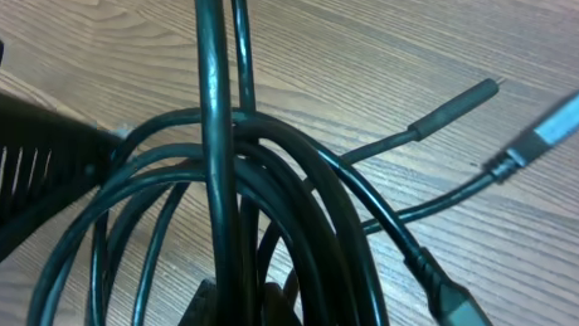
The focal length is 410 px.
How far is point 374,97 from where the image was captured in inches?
15.61

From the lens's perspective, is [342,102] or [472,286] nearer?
[472,286]

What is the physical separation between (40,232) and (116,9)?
252mm

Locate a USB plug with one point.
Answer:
(578, 111)

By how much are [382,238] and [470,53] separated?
198 mm

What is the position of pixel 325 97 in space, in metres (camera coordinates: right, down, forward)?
(0.034, -0.064, 0.399)

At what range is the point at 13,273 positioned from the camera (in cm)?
37.1

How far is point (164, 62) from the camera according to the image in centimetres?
41.7

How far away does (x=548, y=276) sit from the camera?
13.85 inches

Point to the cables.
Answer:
(232,305)

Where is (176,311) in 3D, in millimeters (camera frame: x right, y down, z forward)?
(-100, 132, 357)

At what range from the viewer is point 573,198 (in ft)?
1.200

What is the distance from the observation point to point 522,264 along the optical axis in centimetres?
35.5

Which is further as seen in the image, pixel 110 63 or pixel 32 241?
pixel 110 63

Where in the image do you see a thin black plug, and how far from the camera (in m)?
(457, 105), 0.388 m

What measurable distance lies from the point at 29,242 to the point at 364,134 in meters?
0.339

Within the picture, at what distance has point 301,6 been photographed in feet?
1.393

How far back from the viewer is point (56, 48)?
0.429 meters

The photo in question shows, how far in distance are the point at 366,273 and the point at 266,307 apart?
0.030m
